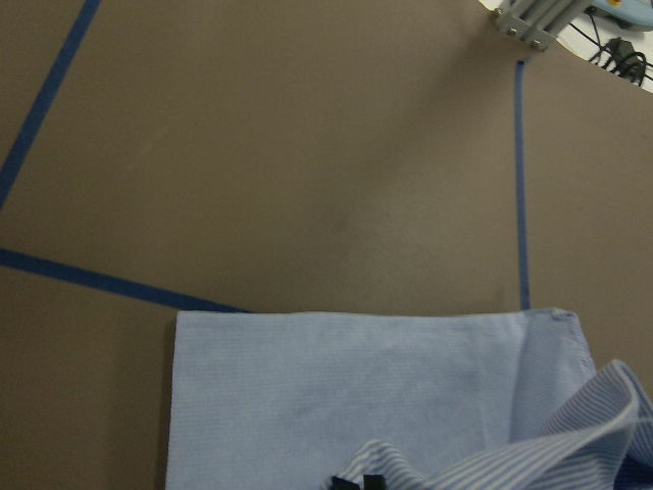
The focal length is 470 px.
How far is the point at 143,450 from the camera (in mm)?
258

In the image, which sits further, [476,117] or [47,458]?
[476,117]

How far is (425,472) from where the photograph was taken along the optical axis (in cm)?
29.3

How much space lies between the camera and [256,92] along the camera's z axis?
36.5 cm

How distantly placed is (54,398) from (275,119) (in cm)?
23.5

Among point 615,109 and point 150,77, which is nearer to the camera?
point 150,77

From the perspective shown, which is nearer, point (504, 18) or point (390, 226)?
point (390, 226)

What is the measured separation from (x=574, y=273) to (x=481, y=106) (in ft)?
0.56

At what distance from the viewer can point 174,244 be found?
305mm

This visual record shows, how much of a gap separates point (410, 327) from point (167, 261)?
0.550 feet

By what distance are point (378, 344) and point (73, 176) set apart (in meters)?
0.22

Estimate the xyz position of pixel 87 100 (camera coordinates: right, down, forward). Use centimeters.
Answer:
(-16.3, -10.0, 32.1)

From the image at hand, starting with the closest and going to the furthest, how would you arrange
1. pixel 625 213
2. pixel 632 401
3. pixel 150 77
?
pixel 632 401, pixel 150 77, pixel 625 213

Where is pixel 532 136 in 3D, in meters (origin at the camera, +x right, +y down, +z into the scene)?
(0.192, -0.105, 0.445)

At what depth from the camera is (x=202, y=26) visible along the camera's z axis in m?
0.37

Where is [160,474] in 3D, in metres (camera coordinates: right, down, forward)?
(-0.090, 0.123, 0.257)

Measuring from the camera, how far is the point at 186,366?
0.909 feet

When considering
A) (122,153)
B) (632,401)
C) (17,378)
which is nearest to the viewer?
(632,401)

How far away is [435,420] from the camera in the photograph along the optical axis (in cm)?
30.7

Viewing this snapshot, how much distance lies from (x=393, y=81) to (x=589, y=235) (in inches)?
8.70

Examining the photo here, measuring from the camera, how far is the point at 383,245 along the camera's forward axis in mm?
352

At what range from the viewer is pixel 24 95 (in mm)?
310

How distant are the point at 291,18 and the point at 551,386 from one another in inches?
14.16
